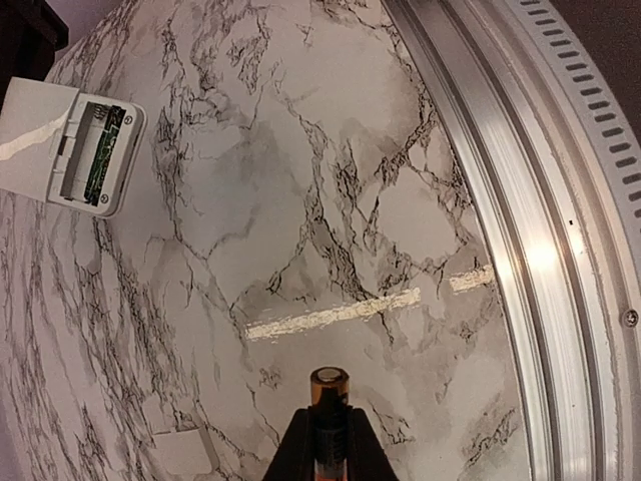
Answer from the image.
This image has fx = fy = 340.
### Guess how far the battery located at (329, 384) is from the lens. Reply in plain English.
From where the picture was taken, the battery located at (329, 384) is about 8.4 centimetres away.

### Camera-wise, the marble table located at (301, 199) or the spot at (57, 425), which is closer? Reply in plain English.
Of the marble table located at (301, 199) and the spot at (57, 425), the one in front from the camera's view is the marble table located at (301, 199).

### Please tell me the depth of the spot at (545, 30) as seen from the camera. Reply in plain English.
Looking through the camera, the spot at (545, 30) is about 17.2 centimetres away.

### Along the viewing direction, how far away is the spot at (575, 158)? Reply in plain English.
The spot at (575, 158) is at a depth of 16.0 centimetres.

### Say the depth of the spot at (429, 238). Reply in plain English.
In camera coordinates, the spot at (429, 238) has a depth of 18.4 centimetres.

### Depth of the spot at (95, 165) from the viewer? Reply in plain English.
The scene depth at the spot at (95, 165) is 12.4 centimetres.

### Can you measure the marble table located at (301, 199) to the battery located at (329, 384)? Reply in plain English.
The distance separating the marble table located at (301, 199) and the battery located at (329, 384) is roughly 14.5 centimetres.

### How far away does the spot at (339, 143) sit from the point where this was shot? Reply in plain English.
Along the camera's viewing axis, the spot at (339, 143) is 21.0 centimetres out.

